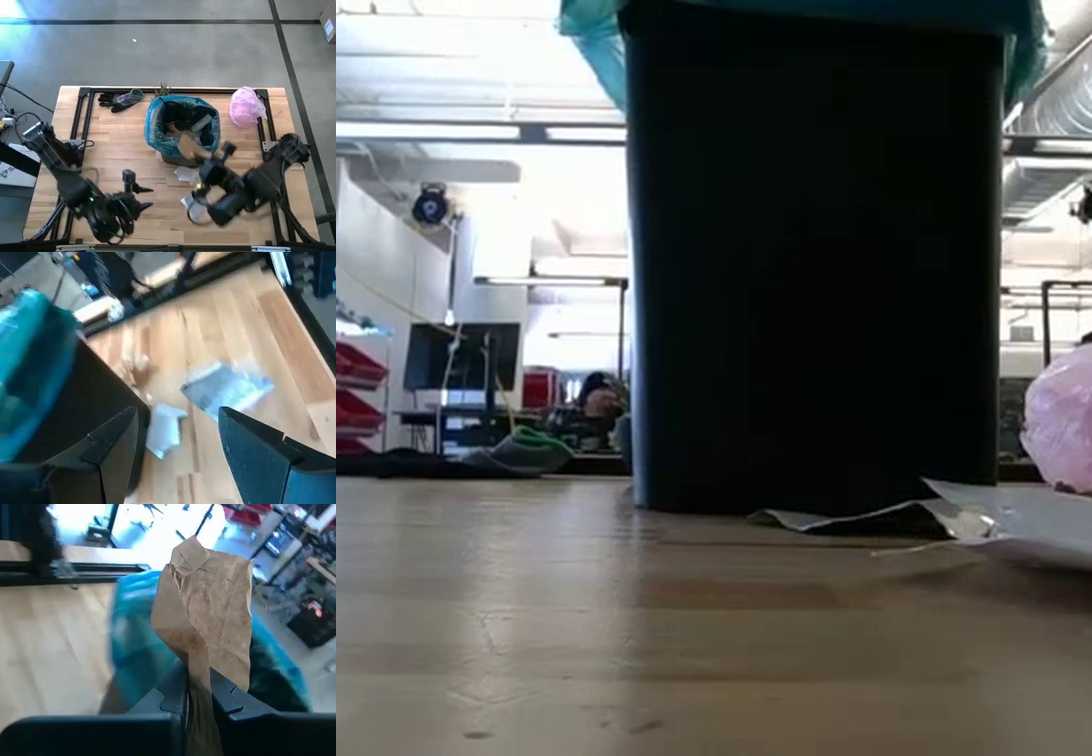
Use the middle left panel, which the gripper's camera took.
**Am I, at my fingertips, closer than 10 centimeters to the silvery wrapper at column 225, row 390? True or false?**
False

